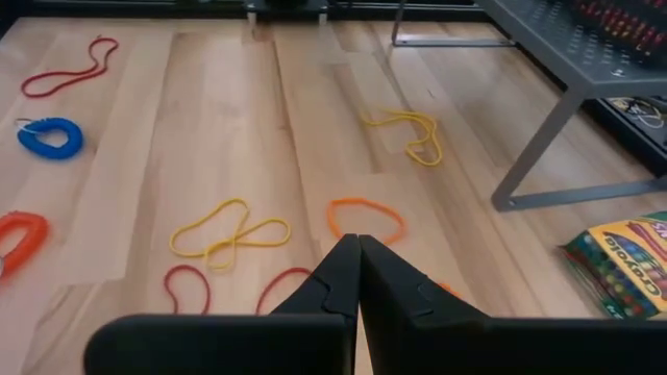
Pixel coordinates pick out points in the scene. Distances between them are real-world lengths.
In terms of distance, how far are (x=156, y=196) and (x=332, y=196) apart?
151 millimetres

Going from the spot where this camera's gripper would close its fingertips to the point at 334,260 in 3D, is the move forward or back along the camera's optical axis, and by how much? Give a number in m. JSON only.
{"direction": "back", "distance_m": 0.027}

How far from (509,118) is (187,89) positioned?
38.6cm

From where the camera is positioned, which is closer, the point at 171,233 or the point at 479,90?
the point at 171,233

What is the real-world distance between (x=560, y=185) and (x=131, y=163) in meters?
0.42

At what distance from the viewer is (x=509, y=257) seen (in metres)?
0.28

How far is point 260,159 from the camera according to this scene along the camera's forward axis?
325 mm

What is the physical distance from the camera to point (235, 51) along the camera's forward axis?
0.45 m

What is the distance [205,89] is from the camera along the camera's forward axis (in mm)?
389

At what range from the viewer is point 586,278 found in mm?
273

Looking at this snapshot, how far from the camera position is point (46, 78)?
374mm

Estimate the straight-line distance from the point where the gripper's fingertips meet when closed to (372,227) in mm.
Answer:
180

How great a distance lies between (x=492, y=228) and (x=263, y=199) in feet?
0.67

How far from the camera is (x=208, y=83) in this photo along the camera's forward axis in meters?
0.40

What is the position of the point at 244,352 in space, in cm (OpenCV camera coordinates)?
(-0.9, 1.7, 3.4)

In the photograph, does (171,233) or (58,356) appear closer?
(58,356)

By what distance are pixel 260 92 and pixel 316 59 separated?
0.349ft

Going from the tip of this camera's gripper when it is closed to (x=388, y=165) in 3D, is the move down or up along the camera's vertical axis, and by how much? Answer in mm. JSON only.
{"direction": "up", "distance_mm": 43}

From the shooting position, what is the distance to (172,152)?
32.0 cm

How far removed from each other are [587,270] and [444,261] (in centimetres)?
12.0

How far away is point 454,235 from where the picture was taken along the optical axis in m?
0.29

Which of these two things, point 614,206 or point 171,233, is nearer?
point 171,233

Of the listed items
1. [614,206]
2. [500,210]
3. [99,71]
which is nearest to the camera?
[500,210]

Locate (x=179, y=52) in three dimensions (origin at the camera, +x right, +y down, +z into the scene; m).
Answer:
(-0.194, -0.177, 0.434)

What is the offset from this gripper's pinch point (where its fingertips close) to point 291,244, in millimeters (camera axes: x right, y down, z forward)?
(-41, 25, 160)

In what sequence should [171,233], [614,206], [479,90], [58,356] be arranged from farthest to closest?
1. [479,90]
2. [614,206]
3. [171,233]
4. [58,356]

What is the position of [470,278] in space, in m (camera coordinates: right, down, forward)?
(0.110, 0.070, 0.265)
